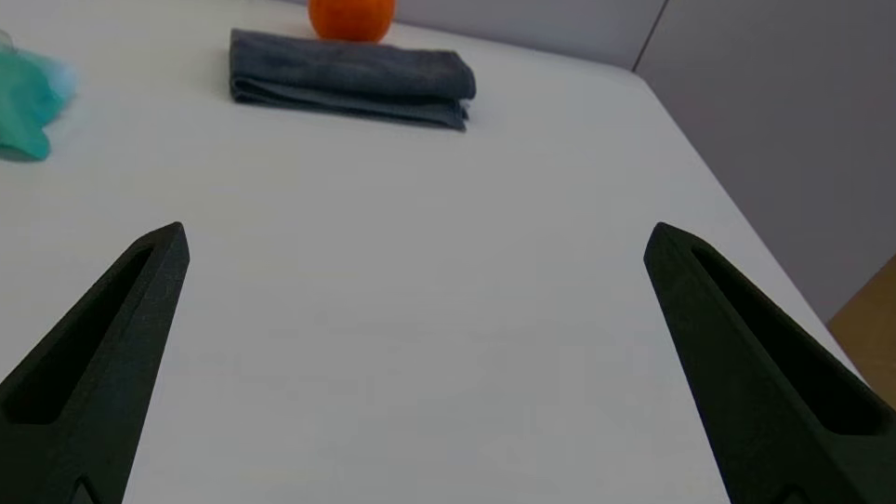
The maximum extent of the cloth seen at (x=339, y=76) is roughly 17.8 centimeters.
